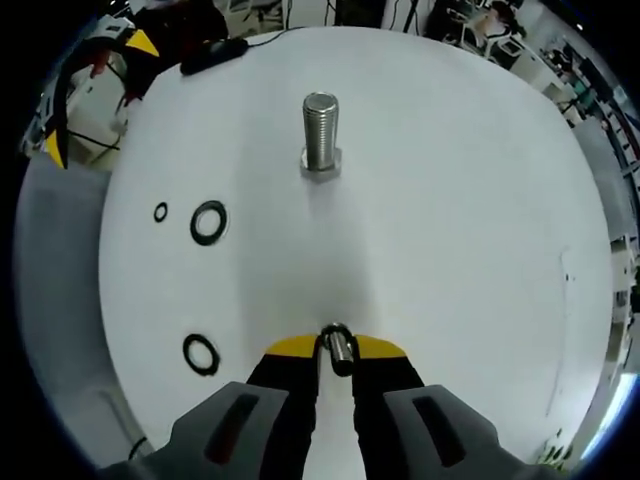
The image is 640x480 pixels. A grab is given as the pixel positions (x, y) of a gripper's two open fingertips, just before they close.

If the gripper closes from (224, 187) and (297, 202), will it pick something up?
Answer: No

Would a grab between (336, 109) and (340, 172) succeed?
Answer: Yes

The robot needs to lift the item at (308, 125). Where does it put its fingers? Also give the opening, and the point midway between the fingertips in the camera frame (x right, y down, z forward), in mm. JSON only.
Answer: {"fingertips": [[284, 133], [357, 142]], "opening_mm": 46, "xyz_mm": [-4, -66, 120]}

